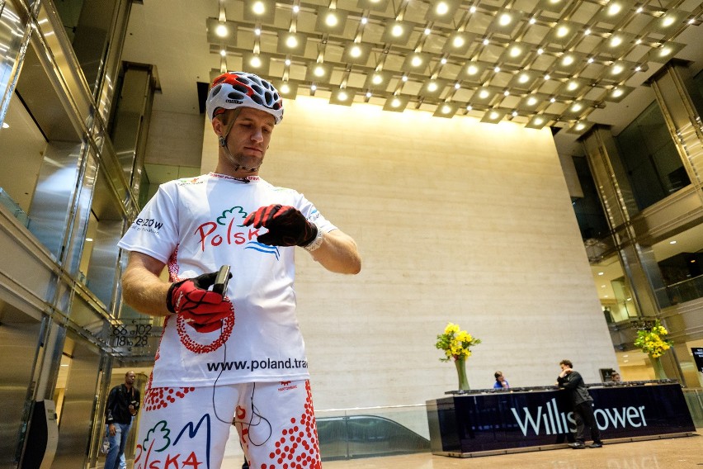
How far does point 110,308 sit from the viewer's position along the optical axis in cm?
1106

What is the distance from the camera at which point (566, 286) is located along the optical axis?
48.0ft

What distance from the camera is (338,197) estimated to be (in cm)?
1380

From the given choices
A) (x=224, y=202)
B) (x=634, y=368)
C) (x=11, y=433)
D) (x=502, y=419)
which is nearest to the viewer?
(x=224, y=202)

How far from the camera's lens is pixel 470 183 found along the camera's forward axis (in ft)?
50.5

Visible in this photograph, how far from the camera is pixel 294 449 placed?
3.12 ft

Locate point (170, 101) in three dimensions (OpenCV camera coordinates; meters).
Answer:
(-6.34, -4.66, 15.29)

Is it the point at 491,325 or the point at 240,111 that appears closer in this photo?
the point at 240,111

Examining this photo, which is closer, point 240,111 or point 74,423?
point 240,111

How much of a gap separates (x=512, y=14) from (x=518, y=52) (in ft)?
4.69

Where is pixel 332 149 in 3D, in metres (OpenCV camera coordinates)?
(-0.64, -2.80, 14.48)

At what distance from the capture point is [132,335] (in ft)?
37.2

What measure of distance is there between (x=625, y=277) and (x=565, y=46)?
10085mm

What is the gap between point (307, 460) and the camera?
0.95 meters

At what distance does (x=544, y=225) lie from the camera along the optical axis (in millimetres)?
15469

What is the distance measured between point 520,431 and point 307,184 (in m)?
9.09

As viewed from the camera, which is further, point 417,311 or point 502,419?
point 417,311

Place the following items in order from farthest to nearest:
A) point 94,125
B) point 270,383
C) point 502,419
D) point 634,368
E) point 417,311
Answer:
1. point 634,368
2. point 417,311
3. point 94,125
4. point 502,419
5. point 270,383

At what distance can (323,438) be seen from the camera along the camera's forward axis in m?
8.57

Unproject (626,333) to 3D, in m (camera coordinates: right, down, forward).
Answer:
(10.07, 3.61, 15.98)

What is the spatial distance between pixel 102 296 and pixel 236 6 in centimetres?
815

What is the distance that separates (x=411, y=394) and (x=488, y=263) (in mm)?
4961

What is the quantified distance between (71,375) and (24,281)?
463 centimetres
